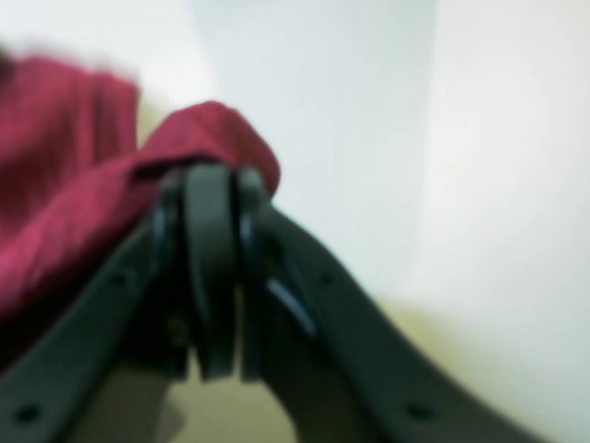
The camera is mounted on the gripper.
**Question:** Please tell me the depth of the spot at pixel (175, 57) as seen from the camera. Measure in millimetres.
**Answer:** About 256 millimetres.

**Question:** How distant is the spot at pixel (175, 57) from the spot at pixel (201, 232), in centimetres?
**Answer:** Estimated: 19.1 centimetres.

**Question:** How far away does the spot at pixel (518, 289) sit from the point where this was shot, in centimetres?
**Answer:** Its depth is about 25.0 centimetres.

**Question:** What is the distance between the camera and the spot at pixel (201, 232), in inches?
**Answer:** 3.6 inches, roughly.

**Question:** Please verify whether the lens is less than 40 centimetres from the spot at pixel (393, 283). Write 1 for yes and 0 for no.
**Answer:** 1

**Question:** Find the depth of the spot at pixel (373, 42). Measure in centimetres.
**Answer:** It's roughly 29.8 centimetres from the lens.

